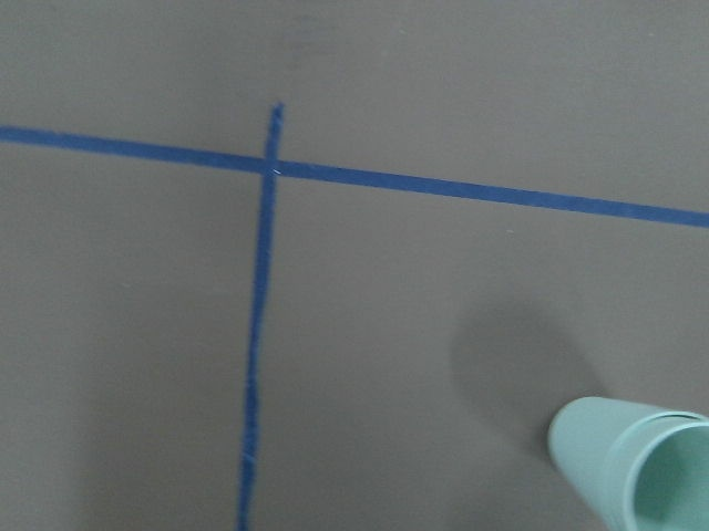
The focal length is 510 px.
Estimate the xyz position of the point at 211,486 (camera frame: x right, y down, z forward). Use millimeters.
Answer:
(-88, 135, 316)

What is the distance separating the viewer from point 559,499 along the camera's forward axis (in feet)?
1.074

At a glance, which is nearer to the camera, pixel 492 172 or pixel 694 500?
pixel 694 500

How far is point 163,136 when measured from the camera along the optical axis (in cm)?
32.0

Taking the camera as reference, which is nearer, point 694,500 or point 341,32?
point 694,500

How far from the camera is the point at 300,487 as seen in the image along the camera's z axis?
31.9 cm

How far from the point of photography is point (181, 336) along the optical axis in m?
0.318

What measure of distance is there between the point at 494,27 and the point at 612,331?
0.211 metres

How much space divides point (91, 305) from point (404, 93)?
0.776 ft

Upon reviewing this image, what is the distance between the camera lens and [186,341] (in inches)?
12.52

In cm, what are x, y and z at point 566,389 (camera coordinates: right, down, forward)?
(13.6, 7.8, 32.9)

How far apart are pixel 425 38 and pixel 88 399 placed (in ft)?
1.018

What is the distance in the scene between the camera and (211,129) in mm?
322

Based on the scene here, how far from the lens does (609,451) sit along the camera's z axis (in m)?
0.260

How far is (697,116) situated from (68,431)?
1.475 feet

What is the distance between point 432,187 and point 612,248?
0.404 feet

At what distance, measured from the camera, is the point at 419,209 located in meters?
0.327

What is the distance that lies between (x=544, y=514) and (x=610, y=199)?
0.207 m

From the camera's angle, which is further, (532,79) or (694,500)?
(532,79)

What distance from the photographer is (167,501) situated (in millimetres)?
315

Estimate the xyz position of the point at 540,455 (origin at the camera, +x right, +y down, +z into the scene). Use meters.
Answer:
(0.118, 0.120, 0.327)
